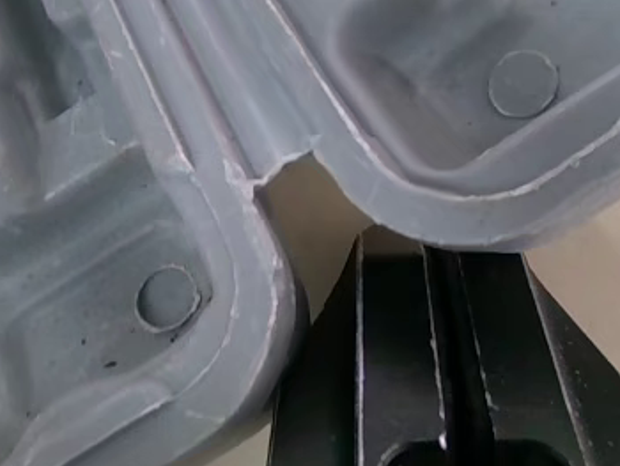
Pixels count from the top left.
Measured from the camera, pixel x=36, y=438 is 7 cm away.
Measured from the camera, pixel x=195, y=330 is 7 cm away.
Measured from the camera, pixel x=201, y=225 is 7 cm away.
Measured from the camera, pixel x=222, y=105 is 8 cm away.
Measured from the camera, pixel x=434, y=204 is 6 cm away.
